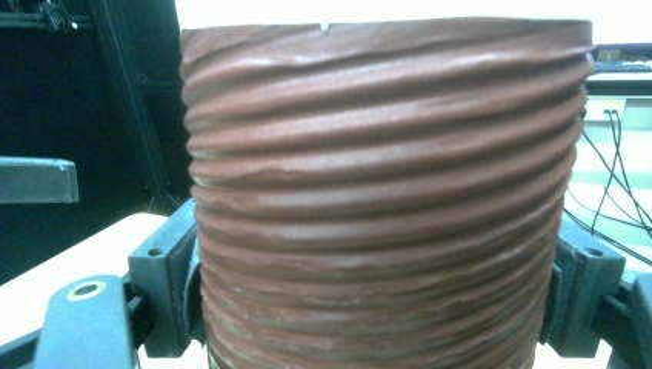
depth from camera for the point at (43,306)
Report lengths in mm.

Roughly 423 mm.

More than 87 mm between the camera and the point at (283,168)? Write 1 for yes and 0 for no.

0

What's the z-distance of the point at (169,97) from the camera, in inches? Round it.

52 in.

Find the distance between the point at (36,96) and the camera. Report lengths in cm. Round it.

Depth: 107 cm.

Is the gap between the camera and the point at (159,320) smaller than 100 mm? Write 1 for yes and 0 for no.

1

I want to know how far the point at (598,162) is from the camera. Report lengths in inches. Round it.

52 in, roughly.

